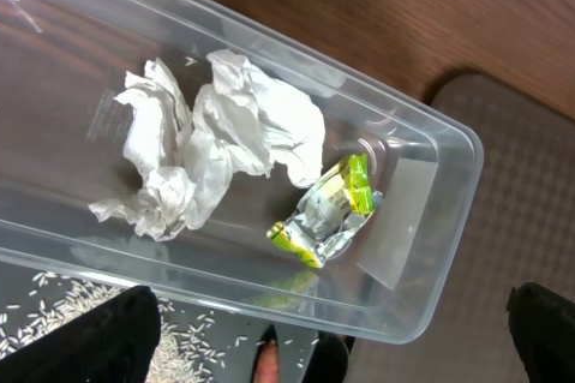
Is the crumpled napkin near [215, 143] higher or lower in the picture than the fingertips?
higher
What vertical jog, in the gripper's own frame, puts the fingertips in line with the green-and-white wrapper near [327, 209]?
86 millimeters down
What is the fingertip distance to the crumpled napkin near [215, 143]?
150 millimeters
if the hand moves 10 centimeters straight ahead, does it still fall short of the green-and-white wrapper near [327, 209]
yes
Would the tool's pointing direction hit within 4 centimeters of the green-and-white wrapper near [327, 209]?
no
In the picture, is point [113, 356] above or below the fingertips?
below
